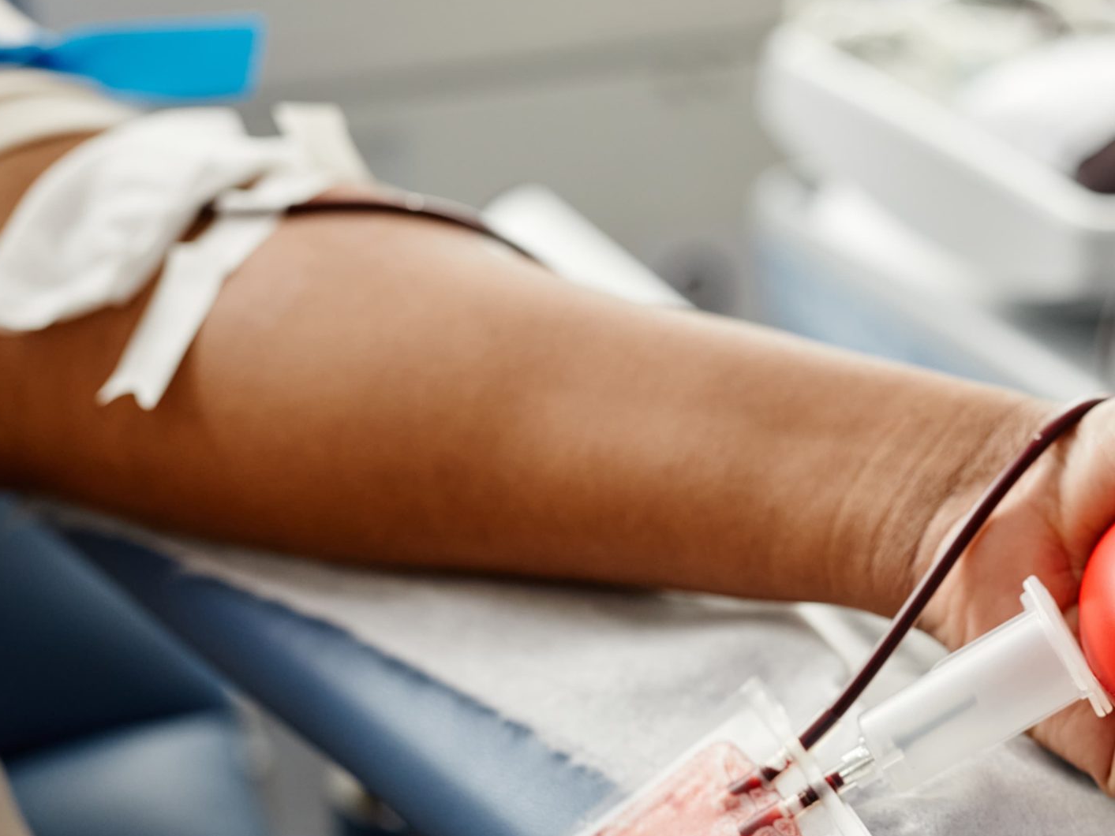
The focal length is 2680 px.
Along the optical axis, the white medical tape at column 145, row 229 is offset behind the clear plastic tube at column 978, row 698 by 14.8 centimetres.
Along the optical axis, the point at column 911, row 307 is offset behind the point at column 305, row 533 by 36.1 centimetres.
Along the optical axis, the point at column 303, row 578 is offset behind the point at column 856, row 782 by 12.5 centimetres.
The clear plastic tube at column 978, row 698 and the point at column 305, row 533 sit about 23.5 centimetres from each other.
